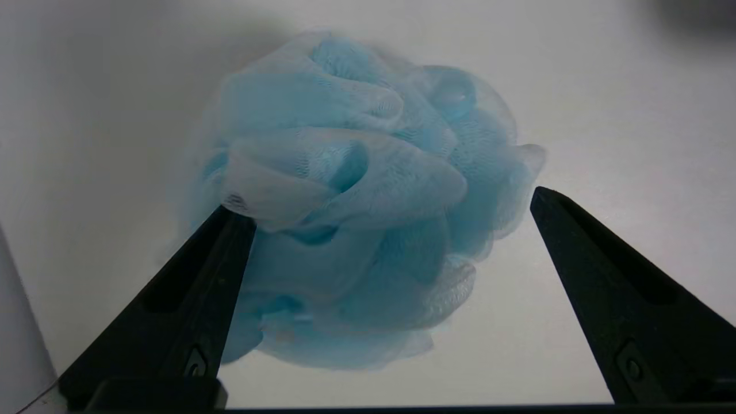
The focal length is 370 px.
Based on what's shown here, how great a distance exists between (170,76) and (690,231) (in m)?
0.327

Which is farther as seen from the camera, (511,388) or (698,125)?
(511,388)

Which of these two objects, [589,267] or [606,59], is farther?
[606,59]

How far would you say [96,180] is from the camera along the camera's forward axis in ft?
0.782

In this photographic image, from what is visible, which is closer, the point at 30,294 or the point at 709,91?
the point at 709,91

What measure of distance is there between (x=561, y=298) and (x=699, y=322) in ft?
0.586

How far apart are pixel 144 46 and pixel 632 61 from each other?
0.281m

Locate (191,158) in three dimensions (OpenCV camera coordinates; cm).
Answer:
(-10.8, -2.9, 23.1)

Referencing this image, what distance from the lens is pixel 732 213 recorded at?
0.712ft

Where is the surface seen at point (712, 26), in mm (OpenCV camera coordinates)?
(186, -95, 198)

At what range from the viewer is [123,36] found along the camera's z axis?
0.220 meters

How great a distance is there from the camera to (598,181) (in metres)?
0.217

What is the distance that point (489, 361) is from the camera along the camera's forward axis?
246 mm

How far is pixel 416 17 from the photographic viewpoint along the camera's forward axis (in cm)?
20.7

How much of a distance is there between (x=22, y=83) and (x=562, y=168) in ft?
1.098

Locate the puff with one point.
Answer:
[356,195]

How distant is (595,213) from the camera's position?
22.1cm

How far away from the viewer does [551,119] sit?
21.2cm
